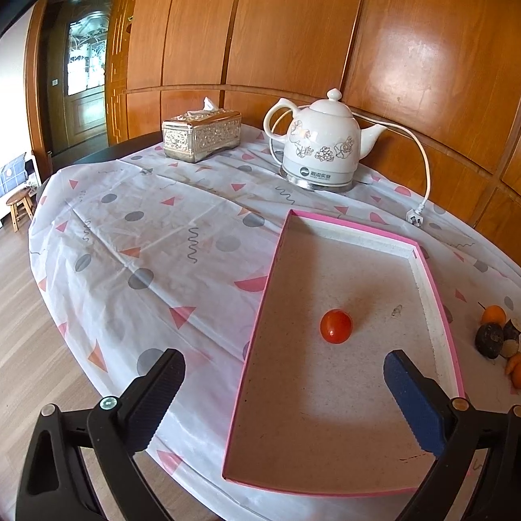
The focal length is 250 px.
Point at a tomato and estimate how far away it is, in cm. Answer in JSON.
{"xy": [336, 326], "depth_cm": 20.1}
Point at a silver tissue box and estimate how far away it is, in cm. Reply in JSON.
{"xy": [195, 134], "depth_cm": 43.0}
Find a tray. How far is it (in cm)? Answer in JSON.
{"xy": [318, 424], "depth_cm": 16.1}
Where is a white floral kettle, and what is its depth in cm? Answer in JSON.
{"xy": [324, 142], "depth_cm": 37.1}
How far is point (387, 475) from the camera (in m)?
0.132
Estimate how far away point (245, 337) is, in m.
0.207
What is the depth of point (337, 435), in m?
0.156
